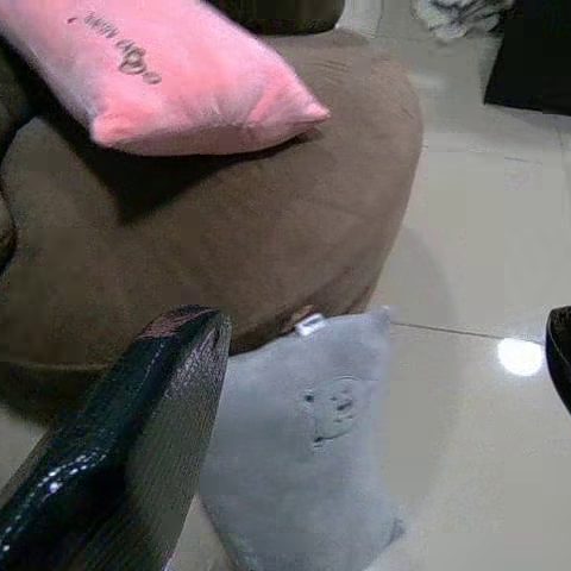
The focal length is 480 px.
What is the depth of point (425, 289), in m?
0.95
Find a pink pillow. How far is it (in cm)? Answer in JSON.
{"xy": [163, 77], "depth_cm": 44.3}
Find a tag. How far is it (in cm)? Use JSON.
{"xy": [311, 324], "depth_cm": 52.5}
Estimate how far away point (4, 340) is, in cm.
47.9
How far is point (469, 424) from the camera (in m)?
0.81
